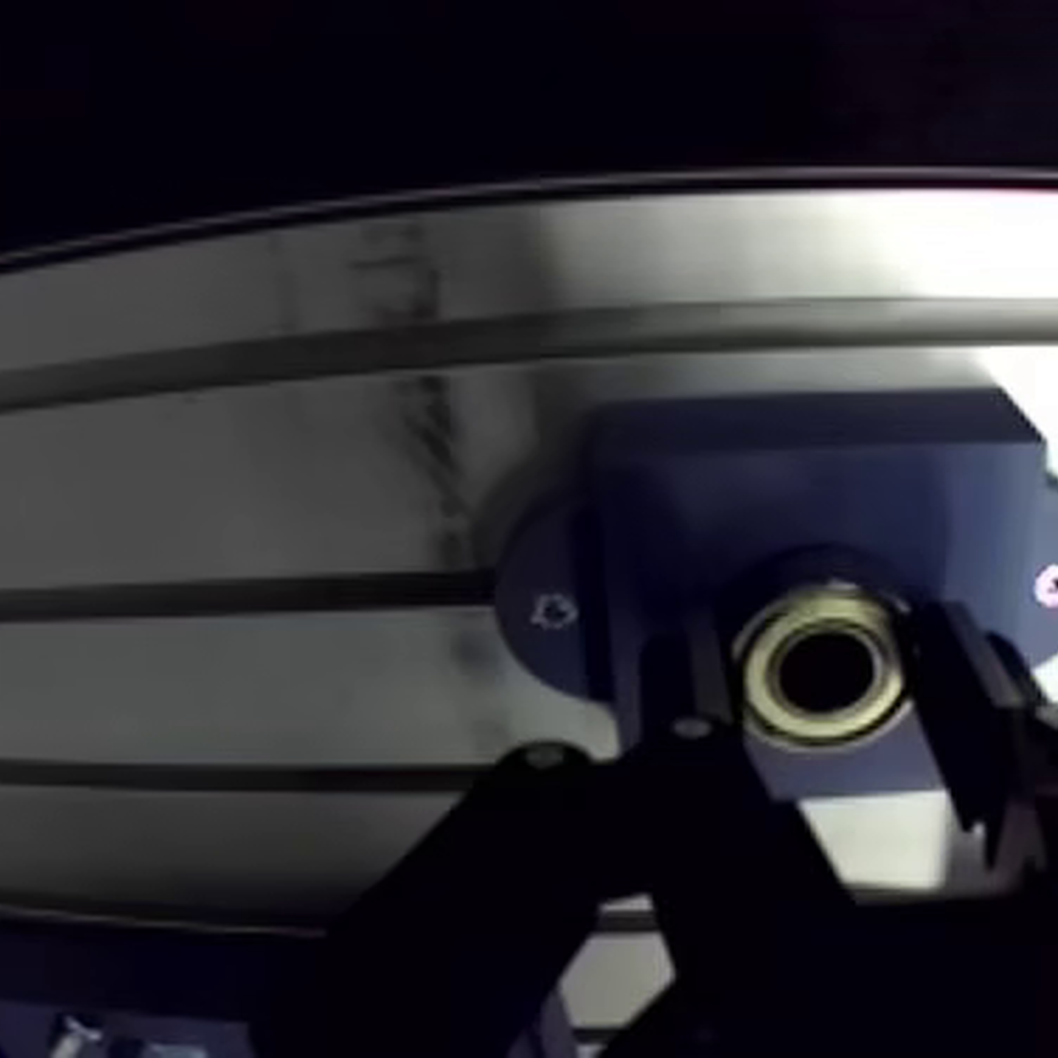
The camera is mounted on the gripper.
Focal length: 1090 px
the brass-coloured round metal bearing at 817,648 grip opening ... 26mm
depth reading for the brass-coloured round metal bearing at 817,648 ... 178mm
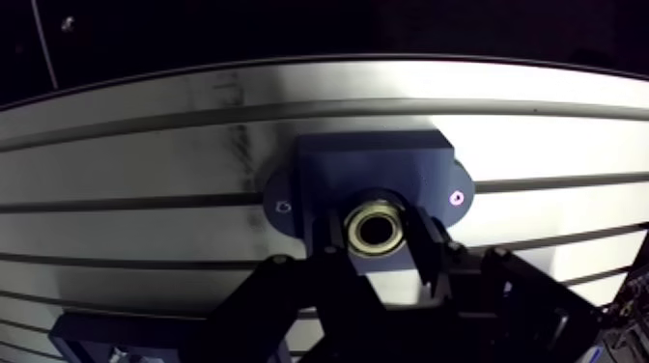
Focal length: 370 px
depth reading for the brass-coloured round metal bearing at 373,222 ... 178mm
